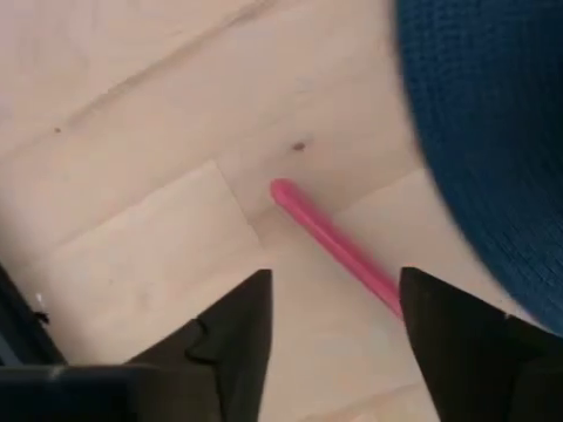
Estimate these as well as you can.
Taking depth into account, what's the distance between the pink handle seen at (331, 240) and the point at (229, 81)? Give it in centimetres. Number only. 8.3
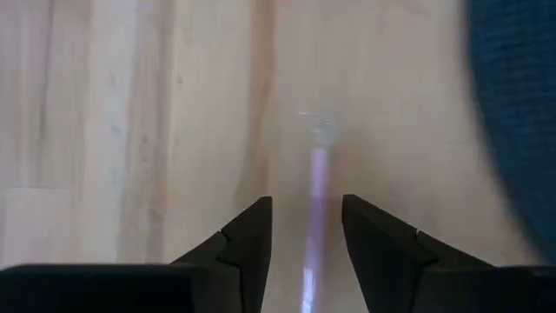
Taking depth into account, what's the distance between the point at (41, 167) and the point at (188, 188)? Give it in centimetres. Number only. 8.3
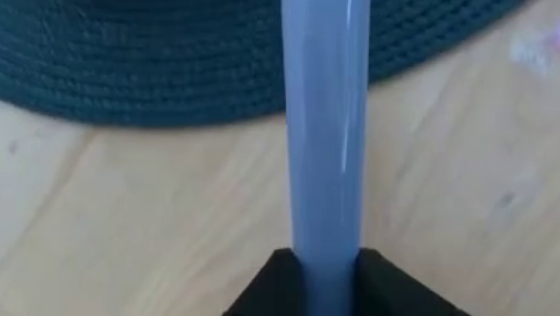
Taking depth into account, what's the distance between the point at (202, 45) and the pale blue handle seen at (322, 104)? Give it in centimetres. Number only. 9.1
